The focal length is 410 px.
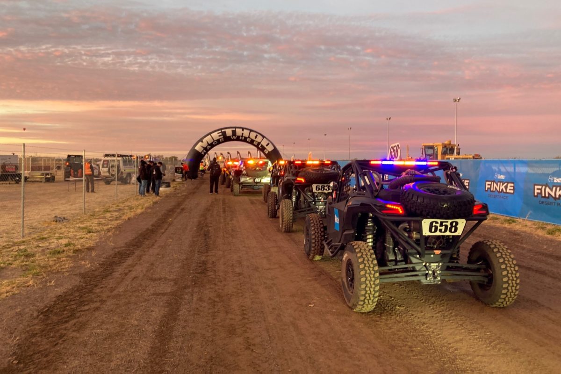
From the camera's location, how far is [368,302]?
4.60 meters

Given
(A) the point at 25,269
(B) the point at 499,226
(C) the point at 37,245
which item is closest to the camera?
(A) the point at 25,269

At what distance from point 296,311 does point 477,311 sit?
2.18m

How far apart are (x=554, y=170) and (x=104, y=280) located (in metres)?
12.3

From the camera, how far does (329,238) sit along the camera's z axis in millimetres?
6723

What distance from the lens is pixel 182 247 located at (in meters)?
8.54

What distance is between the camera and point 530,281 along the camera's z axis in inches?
244

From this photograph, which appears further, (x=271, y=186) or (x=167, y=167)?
(x=167, y=167)

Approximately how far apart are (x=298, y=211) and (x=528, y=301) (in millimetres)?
5854

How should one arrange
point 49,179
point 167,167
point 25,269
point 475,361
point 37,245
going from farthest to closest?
1. point 167,167
2. point 49,179
3. point 37,245
4. point 25,269
5. point 475,361

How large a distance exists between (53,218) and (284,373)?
12.1m

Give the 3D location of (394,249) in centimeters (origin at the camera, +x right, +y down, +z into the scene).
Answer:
(147, 81, 523)

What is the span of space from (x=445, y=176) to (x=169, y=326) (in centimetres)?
416

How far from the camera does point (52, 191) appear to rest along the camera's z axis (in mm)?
24062

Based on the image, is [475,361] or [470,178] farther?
[470,178]

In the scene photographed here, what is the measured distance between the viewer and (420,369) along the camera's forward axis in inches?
137

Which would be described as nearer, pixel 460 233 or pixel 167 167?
pixel 460 233

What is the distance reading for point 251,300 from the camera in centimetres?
523

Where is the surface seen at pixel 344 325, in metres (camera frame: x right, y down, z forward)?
(0.70, 1.51, 4.43)

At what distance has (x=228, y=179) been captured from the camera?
87.2 feet

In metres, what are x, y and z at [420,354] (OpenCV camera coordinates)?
(1.30, 1.55, 3.76)

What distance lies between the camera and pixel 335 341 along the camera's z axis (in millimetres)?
4020

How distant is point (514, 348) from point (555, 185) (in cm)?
999
